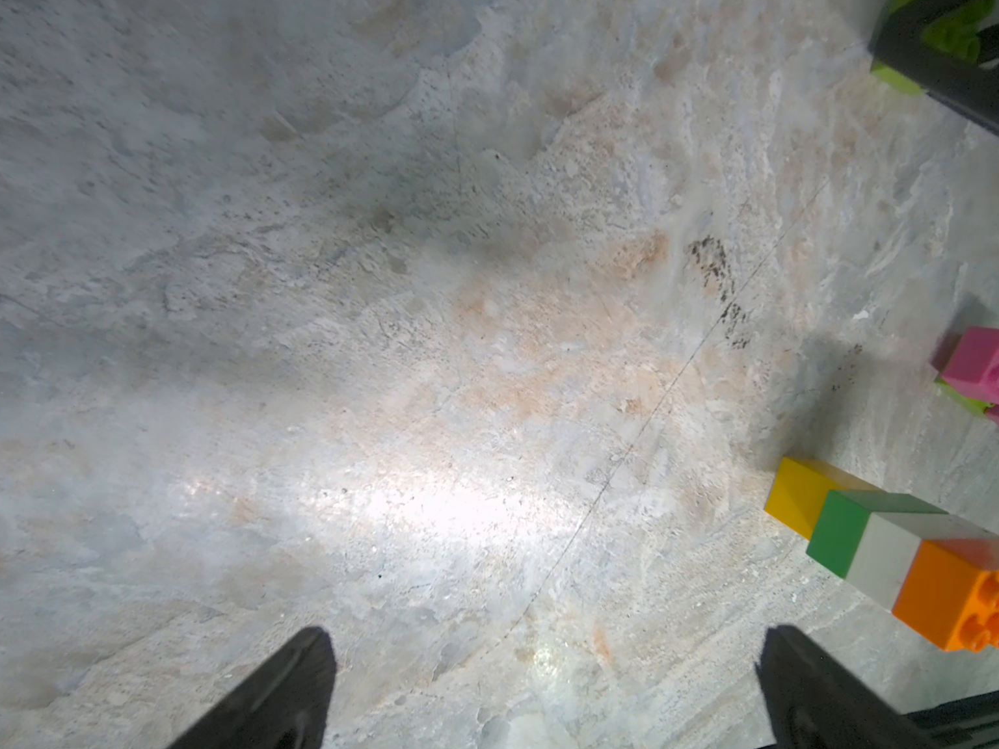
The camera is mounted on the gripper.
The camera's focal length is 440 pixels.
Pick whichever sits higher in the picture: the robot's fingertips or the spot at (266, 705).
the robot's fingertips
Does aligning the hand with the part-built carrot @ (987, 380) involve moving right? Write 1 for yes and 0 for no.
1
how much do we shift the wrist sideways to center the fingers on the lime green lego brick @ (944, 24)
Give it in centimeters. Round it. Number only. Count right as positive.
16
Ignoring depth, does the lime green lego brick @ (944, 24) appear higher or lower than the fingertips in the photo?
higher
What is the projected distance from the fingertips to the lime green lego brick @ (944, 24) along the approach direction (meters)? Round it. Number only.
0.16
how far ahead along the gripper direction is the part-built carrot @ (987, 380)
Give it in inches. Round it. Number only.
6
